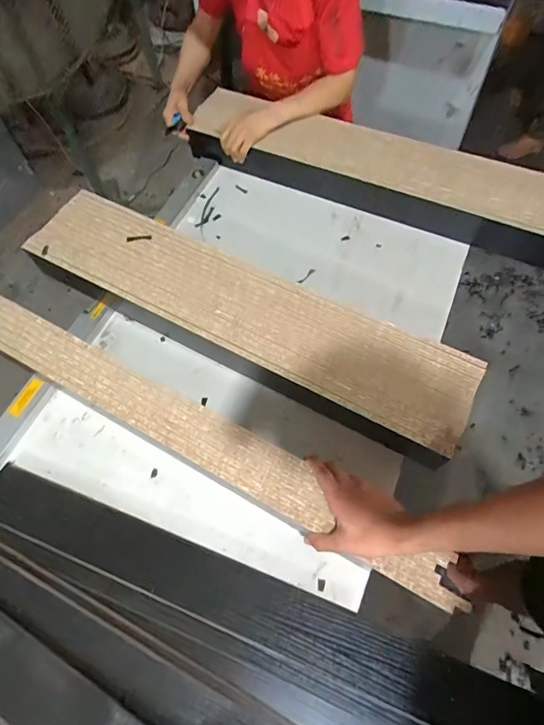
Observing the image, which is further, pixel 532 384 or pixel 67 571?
pixel 532 384

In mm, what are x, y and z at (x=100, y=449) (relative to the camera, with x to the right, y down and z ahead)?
(-318, 162, 782)

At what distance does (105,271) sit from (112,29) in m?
2.01

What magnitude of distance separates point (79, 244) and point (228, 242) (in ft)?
1.05

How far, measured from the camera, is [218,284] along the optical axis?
2.619 ft

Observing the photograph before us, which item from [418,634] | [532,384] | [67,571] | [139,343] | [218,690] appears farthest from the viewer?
[532,384]

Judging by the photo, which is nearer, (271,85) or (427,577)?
(427,577)

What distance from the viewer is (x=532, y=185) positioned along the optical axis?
784 mm

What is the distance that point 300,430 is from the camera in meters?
0.81

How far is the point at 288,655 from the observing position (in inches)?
22.90

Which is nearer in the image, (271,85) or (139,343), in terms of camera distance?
(139,343)

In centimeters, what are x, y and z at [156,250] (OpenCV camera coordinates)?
(-22.8, -22.2, 83.6)

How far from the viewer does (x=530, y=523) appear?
461mm

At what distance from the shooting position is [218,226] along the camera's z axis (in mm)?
1004

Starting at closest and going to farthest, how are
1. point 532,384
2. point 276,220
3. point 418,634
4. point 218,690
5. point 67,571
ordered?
point 218,690 → point 67,571 → point 276,220 → point 418,634 → point 532,384

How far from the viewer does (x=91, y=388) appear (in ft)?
2.34

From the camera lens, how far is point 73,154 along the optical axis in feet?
5.89

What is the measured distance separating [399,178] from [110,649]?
976mm

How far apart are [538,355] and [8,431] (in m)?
1.66

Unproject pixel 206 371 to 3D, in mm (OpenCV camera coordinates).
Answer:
(-130, 17, 838)

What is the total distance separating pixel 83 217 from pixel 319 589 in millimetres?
837

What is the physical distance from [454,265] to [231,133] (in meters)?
0.60

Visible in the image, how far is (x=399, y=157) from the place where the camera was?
0.85 m
